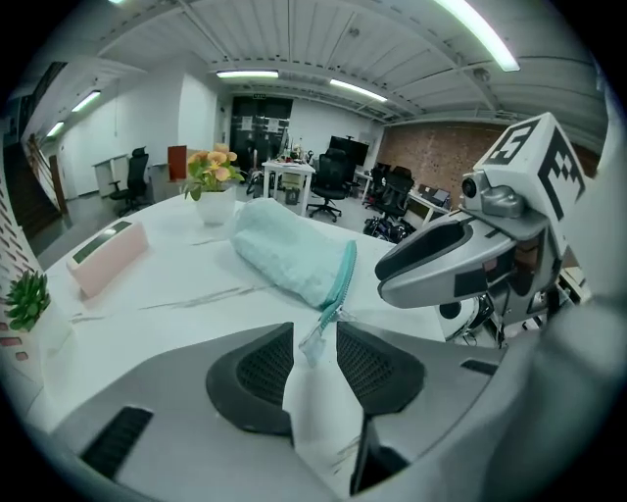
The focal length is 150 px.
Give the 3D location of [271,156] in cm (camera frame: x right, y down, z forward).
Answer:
(-57.6, -128.6, 177.8)

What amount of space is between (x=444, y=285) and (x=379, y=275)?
0.066 metres

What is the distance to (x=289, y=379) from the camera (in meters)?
0.096

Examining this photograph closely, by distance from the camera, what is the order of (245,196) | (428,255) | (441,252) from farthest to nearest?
1. (245,196)
2. (428,255)
3. (441,252)

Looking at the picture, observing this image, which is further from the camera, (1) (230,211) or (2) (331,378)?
(1) (230,211)

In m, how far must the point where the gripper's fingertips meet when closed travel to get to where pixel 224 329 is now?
0.097

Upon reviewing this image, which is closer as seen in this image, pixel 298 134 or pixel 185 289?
pixel 185 289

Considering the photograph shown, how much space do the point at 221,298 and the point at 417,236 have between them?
219 mm

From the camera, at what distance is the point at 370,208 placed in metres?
3.637

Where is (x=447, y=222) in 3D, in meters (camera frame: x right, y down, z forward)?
(0.129, -0.028, 0.113)

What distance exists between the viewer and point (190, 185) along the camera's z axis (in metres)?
0.204

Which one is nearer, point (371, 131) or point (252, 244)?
point (252, 244)

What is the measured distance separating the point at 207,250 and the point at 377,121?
562.0cm

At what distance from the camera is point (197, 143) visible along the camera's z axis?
2.225 m

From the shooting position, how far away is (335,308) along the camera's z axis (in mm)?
148

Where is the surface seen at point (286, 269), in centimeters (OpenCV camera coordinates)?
(-3.1, 2.1, 16.5)

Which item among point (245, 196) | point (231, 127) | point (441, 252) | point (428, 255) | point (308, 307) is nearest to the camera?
point (441, 252)

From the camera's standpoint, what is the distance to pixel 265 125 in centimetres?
349.2

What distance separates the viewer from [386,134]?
365.3 cm

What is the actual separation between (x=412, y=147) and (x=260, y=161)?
4.195m

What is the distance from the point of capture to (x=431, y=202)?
2140 mm

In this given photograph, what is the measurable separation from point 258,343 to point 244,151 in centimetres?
528.1

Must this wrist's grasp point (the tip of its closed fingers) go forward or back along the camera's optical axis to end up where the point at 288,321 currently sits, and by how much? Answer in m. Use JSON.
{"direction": "forward", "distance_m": 0.032}

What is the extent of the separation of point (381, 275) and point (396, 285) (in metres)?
0.042

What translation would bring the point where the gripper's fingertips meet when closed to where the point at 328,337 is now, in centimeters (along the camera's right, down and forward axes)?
(0.6, 3.2, 2.2)

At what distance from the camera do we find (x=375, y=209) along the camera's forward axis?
11.909 ft

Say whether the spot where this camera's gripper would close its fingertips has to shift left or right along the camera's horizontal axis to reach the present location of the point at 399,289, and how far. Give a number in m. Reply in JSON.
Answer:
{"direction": "right", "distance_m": 0.053}
